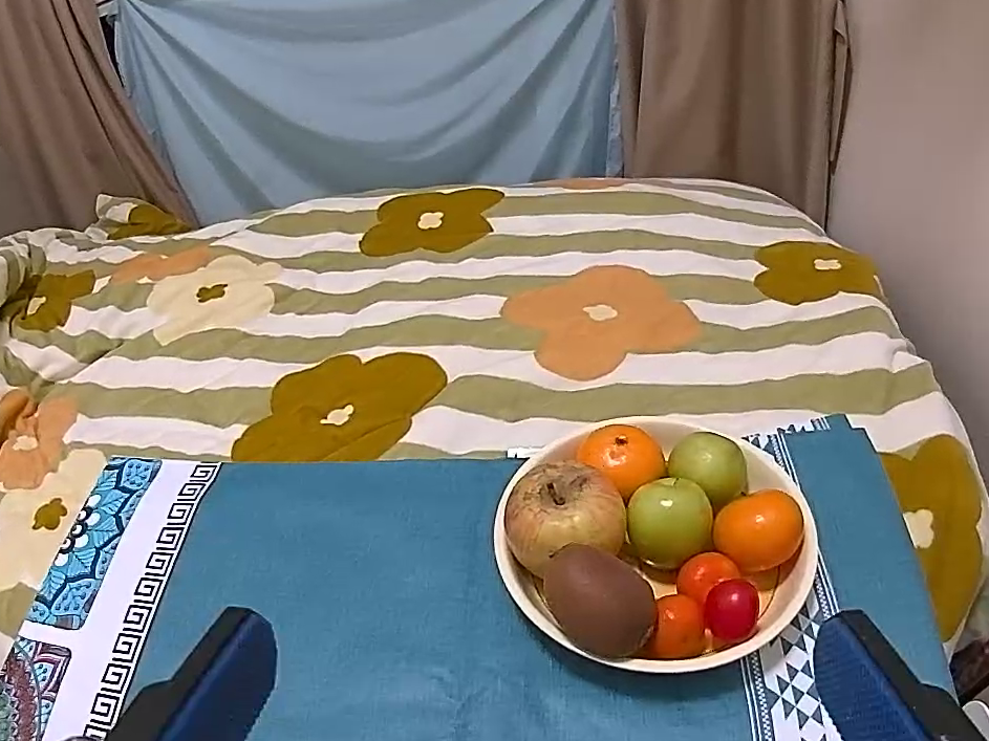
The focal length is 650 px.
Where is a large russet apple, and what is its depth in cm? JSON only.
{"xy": [565, 519], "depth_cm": 35.5}
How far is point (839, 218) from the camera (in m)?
1.342
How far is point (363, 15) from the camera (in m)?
1.279
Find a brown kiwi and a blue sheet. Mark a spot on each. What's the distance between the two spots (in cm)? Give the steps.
Brown kiwi: at (599, 601), depth ≈ 31.8 cm
Blue sheet: at (371, 87), depth ≈ 140.6 cm
Gap across the image ≈ 105.7 cm
Depth gap = 140.6 − 31.8 = 108.8 cm
Straight-line distance = √(gap across the image² + depth gap²) = √(105.7² + 108.8²) = 151.7 cm
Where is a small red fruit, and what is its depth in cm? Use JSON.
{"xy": [730, 608], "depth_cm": 32.8}
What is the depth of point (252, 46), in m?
1.287
